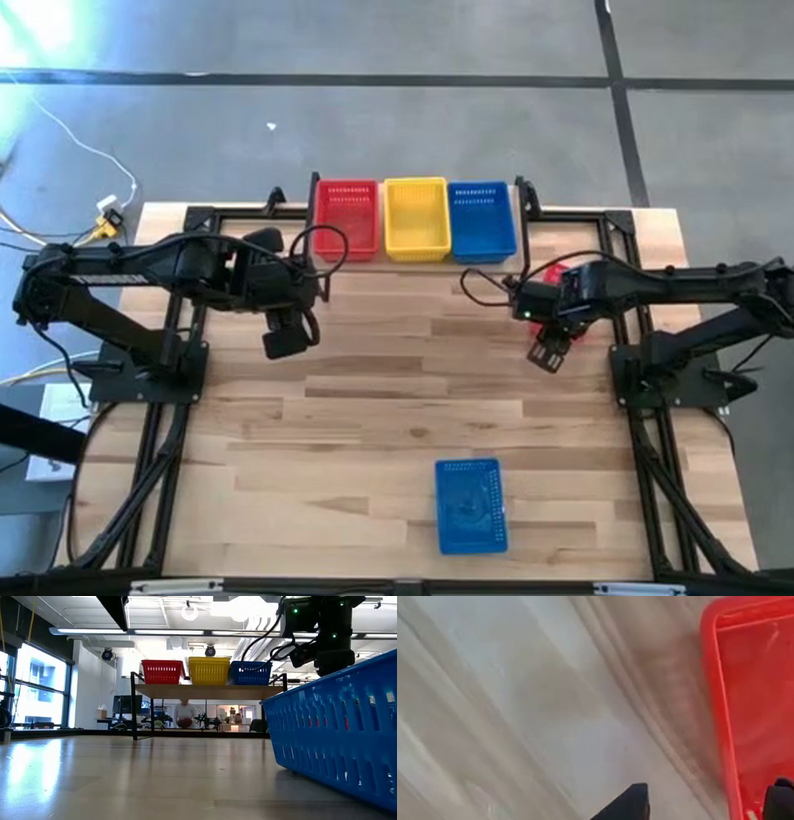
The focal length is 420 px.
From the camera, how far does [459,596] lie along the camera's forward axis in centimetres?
18.3

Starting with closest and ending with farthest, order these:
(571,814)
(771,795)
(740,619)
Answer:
(771,795)
(740,619)
(571,814)

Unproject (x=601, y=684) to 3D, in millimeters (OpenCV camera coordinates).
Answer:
(4, -10, 190)

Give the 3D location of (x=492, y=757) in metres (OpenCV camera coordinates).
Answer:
(-0.045, 0.023, 0.198)

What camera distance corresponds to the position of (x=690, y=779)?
20.0 centimetres

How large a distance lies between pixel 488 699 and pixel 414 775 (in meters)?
0.049

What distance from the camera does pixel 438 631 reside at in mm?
186

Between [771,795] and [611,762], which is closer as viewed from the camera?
[771,795]

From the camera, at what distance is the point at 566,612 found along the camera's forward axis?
0.184 m

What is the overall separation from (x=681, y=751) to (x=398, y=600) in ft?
0.442

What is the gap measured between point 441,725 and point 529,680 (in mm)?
43

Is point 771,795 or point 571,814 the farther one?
point 571,814

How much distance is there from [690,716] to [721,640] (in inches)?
1.48

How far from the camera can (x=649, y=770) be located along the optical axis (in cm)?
19.9

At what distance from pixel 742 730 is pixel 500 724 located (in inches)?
4.40

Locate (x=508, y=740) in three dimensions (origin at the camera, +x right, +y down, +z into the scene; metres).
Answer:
(-0.038, 0.015, 0.196)

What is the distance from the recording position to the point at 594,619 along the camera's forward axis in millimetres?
184

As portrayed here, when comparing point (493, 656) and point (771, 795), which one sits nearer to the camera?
point (771, 795)

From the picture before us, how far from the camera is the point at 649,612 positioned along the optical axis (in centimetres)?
18.3

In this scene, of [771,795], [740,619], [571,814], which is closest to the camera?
[771,795]

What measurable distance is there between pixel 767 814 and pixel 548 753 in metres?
0.121

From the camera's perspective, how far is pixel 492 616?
7.26 inches

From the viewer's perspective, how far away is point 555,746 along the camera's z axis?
19.6 cm
